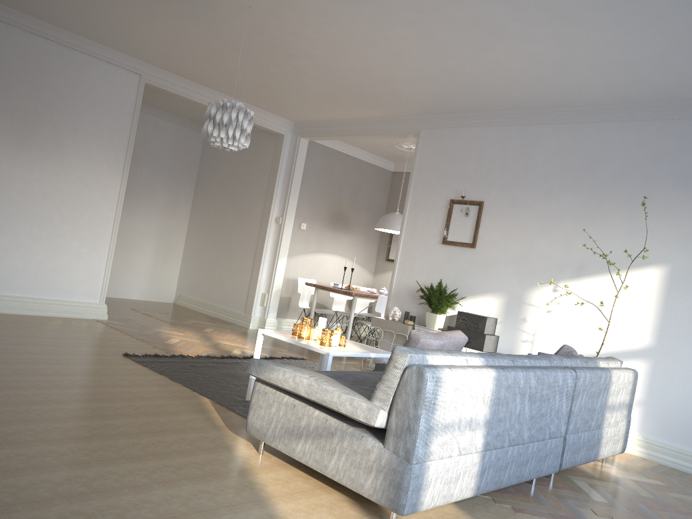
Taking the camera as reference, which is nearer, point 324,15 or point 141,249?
point 324,15

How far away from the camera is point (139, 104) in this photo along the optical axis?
648cm

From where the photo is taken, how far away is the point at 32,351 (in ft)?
14.5

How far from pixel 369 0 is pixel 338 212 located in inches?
196

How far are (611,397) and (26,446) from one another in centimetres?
337

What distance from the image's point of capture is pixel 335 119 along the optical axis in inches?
288

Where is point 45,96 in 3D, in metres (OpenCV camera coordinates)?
(-2.91, -1.67, 5.81)

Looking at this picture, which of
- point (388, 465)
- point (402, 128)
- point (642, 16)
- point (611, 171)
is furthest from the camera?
point (402, 128)

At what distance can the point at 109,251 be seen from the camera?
21.1ft

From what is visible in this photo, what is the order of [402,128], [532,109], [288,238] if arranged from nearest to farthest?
[532,109] → [402,128] → [288,238]

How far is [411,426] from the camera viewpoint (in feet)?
7.88

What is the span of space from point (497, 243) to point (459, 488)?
344cm

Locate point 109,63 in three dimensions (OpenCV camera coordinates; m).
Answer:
(-2.45, -2.13, 6.19)

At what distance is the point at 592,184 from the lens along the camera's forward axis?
5.18 meters

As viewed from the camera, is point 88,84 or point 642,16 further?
point 88,84

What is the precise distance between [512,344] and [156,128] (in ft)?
19.8

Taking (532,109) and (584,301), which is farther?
(532,109)

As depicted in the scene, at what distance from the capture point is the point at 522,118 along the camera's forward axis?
18.6 feet

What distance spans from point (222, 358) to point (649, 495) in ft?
11.6

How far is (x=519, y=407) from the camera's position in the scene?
9.77 feet

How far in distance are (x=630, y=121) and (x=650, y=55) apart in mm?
1116

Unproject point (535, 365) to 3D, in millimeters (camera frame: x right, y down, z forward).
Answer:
(1035, 526, 3273)

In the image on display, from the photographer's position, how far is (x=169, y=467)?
8.86 feet
